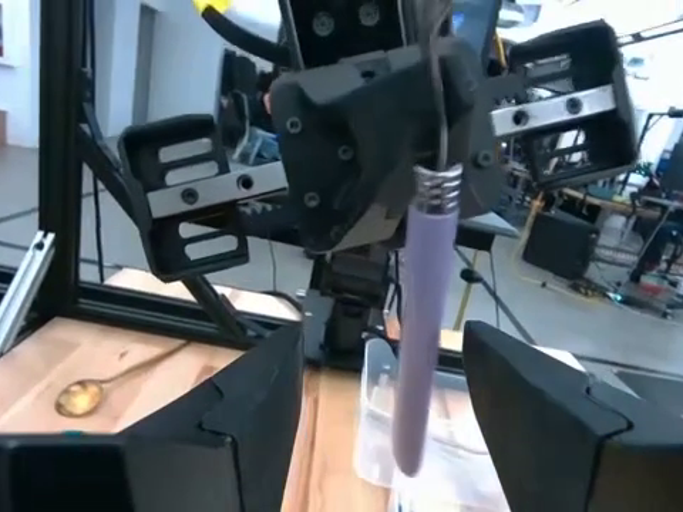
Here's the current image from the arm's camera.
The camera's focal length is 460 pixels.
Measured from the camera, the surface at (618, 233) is 4.452m away.
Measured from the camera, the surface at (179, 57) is 4.812m away.
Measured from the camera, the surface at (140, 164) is 0.163m away.
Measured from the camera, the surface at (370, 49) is 0.181m away.
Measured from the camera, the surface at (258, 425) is 0.066m away.
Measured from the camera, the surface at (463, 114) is 0.101m away.
